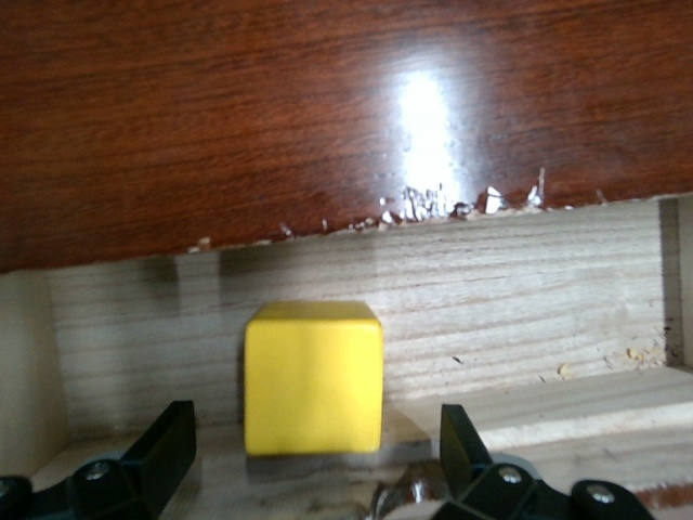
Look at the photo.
Say whether the yellow block at (315, 377) is located less than 0.26 m from the camera that shot this. Format: JSON

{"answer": true}

Say whether point (29, 263) is located less than 0.14 m from the camera that shot this. Format: JSON

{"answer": true}

Say whether point (618, 390) is located less than 0.3 m from the camera that shot this. Format: JSON

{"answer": true}

Say whether point (239, 446) is located less than 0.1 m from the camera that shot this. Format: JSON

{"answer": false}

Say whether point (416, 234) is located less than 0.1 m from the camera that shot this. Format: JSON

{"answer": false}

Say whether point (514, 445) is located less than 0.3 m from the camera that shot this. Format: JSON

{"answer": true}

Report the depth value at point (612, 152). (in m) Format: JSON

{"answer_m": 0.114}

Compute the depth of point (341, 211) in camera coordinates. (in m) Format: JSON

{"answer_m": 0.109}

